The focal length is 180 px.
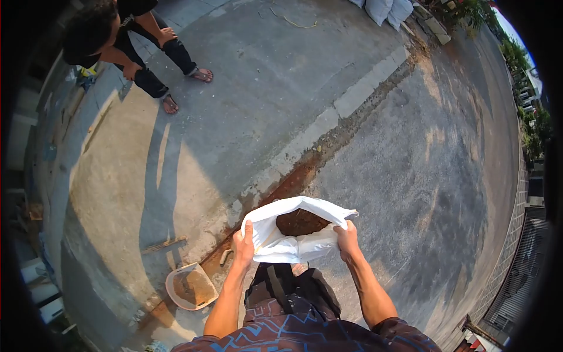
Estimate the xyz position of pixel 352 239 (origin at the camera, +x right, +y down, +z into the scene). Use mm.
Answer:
(190, 161, 448)

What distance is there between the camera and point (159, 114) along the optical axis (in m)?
1.105

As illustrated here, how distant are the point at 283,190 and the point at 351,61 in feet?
4.100

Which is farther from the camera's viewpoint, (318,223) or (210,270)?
(210,270)

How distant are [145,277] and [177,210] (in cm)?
86.0

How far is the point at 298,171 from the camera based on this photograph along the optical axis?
1.299 meters

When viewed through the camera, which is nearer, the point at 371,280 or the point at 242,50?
the point at 371,280

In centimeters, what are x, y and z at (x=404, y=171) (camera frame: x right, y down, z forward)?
(107.6, -7.8, 133.3)

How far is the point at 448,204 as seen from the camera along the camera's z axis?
4.524ft

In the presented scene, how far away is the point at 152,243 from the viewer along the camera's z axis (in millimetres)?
1156

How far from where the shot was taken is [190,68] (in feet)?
3.342

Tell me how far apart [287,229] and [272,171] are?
53.1 centimetres

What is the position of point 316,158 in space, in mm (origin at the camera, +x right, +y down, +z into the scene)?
(250, -162, 1308)

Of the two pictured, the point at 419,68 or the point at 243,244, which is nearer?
the point at 243,244

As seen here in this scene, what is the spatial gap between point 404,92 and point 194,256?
2.399 meters

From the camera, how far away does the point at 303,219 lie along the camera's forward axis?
2.552 feet

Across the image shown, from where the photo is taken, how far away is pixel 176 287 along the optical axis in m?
1.164

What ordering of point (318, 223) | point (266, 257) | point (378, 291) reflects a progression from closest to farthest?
point (378, 291)
point (266, 257)
point (318, 223)

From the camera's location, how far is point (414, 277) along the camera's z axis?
136.9 cm

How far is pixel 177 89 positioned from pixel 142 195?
2.949ft

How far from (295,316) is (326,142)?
1.163 metres

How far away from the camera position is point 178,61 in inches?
35.42

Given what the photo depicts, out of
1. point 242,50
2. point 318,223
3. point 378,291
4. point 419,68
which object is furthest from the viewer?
point 419,68
